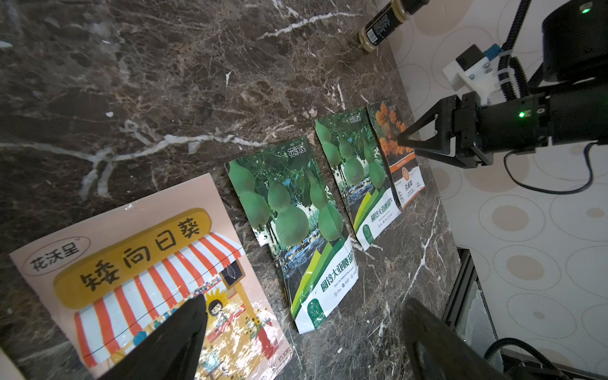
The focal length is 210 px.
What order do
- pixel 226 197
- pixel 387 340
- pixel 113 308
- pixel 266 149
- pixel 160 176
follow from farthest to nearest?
pixel 387 340 → pixel 266 149 → pixel 226 197 → pixel 160 176 → pixel 113 308

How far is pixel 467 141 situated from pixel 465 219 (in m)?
0.362

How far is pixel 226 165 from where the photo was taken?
7.34 inches

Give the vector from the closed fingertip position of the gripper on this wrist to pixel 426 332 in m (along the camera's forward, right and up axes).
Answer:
(-0.019, 0.045, 0.003)

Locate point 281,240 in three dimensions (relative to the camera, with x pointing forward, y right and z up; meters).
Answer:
(0.207, -0.018, -0.046)

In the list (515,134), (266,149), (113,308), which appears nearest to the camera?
(113,308)

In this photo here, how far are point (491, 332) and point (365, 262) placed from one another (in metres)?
0.513

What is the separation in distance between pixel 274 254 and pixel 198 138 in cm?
11.7

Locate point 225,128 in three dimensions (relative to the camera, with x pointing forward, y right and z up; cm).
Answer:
(19.9, -7.0, 5.3)

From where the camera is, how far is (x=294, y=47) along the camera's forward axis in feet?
0.899

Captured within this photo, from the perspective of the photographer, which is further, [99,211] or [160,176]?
[160,176]

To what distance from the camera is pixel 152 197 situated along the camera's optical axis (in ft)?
0.494

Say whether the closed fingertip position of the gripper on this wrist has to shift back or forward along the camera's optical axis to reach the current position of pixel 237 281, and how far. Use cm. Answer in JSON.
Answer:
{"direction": "forward", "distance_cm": 8.3}

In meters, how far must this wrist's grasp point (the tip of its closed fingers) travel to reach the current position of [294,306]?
0.120

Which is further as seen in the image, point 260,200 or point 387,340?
point 387,340

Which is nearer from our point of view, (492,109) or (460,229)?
(492,109)

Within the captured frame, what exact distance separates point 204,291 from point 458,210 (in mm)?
594

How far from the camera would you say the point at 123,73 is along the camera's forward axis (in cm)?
15.7

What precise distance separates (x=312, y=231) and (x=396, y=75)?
39.3cm

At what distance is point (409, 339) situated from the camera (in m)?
0.089

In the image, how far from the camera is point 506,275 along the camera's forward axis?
0.500 metres

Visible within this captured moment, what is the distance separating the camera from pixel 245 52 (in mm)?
227

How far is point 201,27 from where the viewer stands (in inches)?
7.92

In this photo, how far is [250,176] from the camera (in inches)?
7.80

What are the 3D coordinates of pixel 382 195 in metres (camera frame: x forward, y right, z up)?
(0.334, 0.128, -0.008)

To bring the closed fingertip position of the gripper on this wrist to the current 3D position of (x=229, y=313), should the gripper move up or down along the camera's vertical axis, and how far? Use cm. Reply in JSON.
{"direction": "down", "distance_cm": 4.3}

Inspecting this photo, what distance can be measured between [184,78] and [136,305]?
0.167 meters
